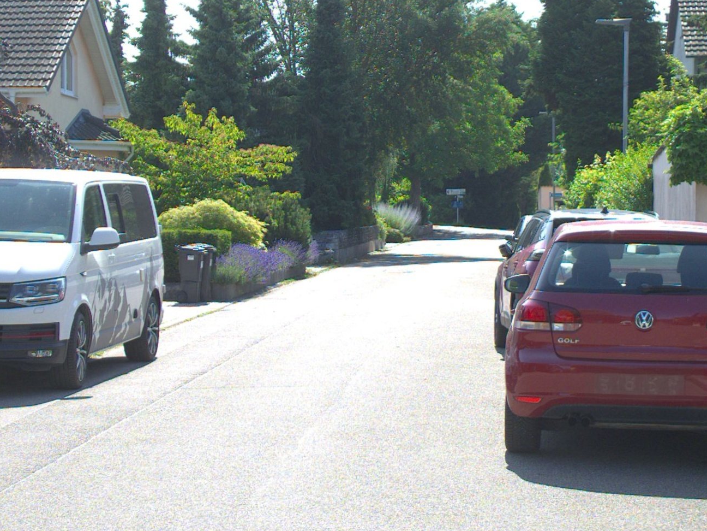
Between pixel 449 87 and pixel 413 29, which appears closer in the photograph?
pixel 413 29

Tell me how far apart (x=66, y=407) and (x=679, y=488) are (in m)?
5.82

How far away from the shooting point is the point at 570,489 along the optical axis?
1064cm

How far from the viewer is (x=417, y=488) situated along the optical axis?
414 inches

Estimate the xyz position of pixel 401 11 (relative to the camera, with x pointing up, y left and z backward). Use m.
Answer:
(8.05, -1.54, -59.74)

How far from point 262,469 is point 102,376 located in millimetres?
6329

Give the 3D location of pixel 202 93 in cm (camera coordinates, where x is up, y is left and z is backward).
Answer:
(484, 428, -5283)

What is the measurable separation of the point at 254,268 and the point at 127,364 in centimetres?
1352

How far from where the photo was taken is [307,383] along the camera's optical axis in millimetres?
16460

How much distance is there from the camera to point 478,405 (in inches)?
583

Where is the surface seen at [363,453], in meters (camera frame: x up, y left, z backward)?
(-1.19, -0.06, -11.91)

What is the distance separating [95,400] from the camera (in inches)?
603

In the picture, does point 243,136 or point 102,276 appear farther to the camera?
point 243,136

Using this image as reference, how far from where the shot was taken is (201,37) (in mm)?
55566

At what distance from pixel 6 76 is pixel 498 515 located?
80.2 ft

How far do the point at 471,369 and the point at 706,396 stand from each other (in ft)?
22.8

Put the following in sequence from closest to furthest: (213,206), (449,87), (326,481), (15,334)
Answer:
(326,481), (15,334), (213,206), (449,87)

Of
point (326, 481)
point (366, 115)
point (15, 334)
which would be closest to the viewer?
point (326, 481)

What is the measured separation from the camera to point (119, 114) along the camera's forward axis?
147ft

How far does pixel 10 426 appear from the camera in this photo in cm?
1374

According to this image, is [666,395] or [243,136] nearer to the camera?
[666,395]

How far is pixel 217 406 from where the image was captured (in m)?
14.8

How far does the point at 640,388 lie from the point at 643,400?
11 cm
